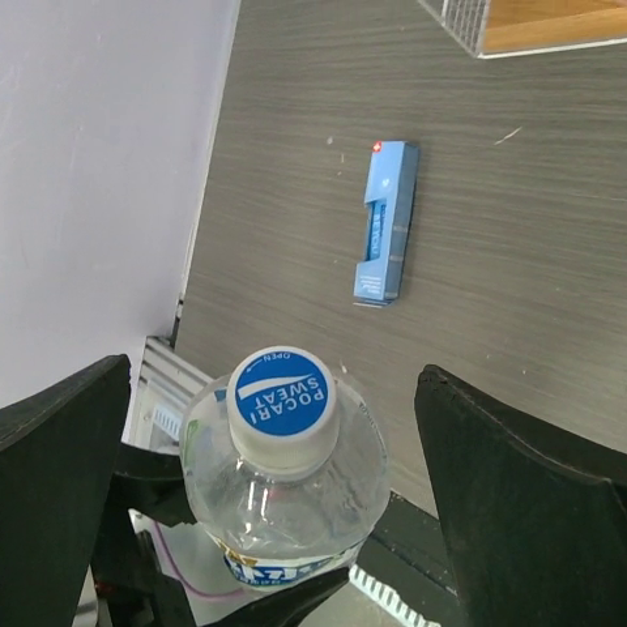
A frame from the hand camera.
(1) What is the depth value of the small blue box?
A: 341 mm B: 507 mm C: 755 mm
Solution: B
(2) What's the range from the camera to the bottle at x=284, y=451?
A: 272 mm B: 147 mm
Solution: B
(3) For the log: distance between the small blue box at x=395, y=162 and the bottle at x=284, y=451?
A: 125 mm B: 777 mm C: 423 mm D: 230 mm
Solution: C
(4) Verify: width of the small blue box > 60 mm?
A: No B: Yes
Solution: A
